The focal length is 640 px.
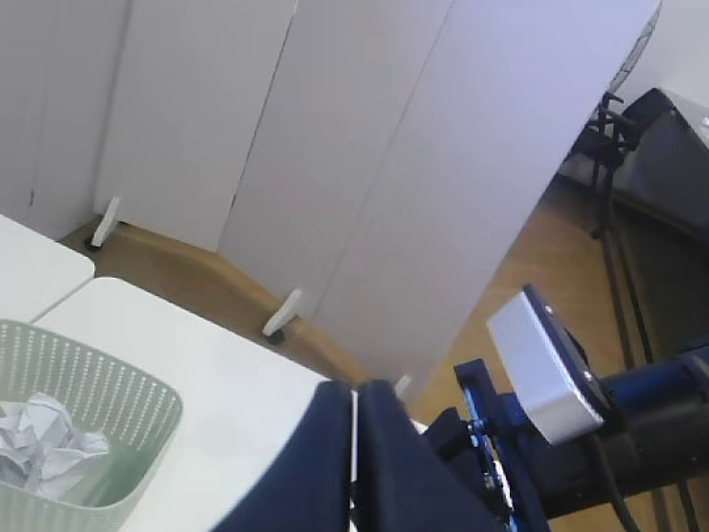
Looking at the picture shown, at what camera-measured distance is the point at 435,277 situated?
6.054 feet

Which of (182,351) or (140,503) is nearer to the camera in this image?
(140,503)

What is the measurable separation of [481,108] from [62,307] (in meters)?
1.182

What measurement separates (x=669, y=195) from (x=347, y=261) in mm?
3377

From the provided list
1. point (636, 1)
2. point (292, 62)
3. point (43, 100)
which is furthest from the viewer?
point (292, 62)

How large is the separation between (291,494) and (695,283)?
4534mm

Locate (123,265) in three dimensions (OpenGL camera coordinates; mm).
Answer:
(-742, 2, -2070)

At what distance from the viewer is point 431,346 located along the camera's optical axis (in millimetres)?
1932

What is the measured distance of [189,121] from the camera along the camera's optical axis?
6.418ft

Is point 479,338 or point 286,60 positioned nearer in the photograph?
point 286,60

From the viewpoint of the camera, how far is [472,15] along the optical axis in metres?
1.562

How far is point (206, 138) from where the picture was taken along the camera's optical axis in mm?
1981

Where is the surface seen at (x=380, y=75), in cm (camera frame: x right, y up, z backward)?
(7.0, 50.8, -171.7)

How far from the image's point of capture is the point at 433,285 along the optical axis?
1.857 m

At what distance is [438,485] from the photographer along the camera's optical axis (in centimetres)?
8.3

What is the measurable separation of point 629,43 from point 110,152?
1.513 meters

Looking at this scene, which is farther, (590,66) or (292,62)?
(292,62)

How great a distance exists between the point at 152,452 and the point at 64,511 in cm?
14.3

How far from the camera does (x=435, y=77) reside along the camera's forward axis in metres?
1.657

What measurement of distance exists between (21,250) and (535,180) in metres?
1.213

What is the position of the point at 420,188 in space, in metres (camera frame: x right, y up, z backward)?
(0.181, 0.215, -1.778)

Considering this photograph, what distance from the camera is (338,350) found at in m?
2.108

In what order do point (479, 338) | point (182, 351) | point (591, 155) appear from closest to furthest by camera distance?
point (182, 351)
point (479, 338)
point (591, 155)
